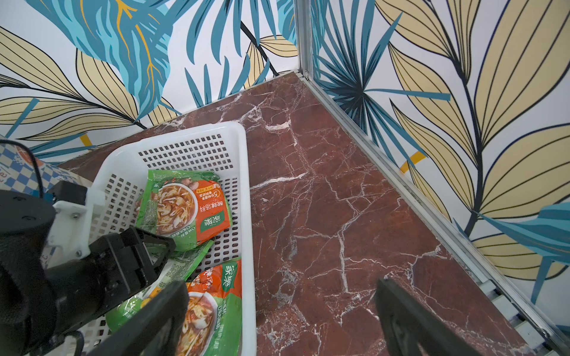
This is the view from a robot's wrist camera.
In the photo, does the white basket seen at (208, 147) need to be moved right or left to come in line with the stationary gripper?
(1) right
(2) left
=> 1
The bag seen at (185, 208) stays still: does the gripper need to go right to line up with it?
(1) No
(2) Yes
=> 1
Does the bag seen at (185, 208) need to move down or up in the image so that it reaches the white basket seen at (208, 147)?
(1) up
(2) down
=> 1
